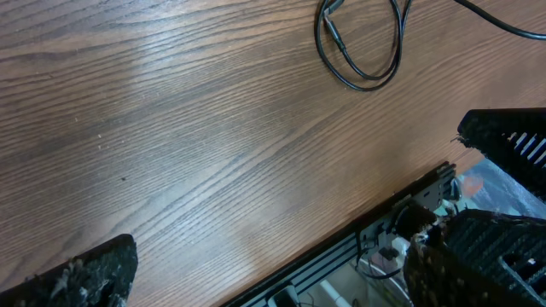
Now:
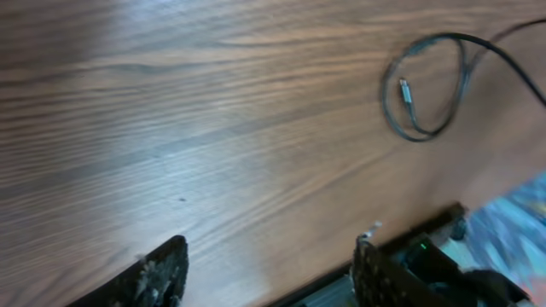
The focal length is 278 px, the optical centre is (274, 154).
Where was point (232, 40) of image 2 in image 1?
[129, 19]
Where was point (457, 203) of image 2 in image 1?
[445, 162]
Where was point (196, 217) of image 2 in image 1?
[143, 196]
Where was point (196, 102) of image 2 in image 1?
[110, 82]
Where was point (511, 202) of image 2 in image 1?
hidden
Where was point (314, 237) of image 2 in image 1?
[281, 209]
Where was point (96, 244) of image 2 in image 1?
[48, 229]
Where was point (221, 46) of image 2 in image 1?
[119, 26]
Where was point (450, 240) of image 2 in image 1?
[443, 201]
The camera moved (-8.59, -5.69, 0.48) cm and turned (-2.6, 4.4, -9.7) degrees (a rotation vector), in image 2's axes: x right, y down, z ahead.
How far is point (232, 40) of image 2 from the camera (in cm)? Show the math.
In image 1: (129, 19)
Lens distortion: small
Corrected for the turn = (129, 19) rotated by (2.6, -4.4, 9.7) degrees = (125, -29)
Shift in x = 125 - 232 = -107 px
Pixels from centre = 125 - 274 = -149 px
Depth = (focal length * move right - pixels from centre * move ahead) / shift = (278 * (-8.59) - (-149) * 0.48) / (-107) = (-2388.02 - (-71.52)) / (-107) = -2316.5 / (-107) = 21.6 cm
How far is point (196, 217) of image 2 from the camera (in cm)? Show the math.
In image 1: (143, 196)
Lens distortion: small
Corrected for the turn = (143, 196) rotated by (2.6, -4.4, 9.7) degrees = (112, 159)
Shift in x = 112 - 196 = -84 px
Pixels from centre = 112 - 274 = -162 px
Depth = (focal length * move right - pixels from centre * move ahead) / shift = (278 * (-8.59) - (-162) * 0.48) / (-84) = (-2388.02 - (-77.76)) / (-84) = -2310.26 / (-84) = 27.5 cm
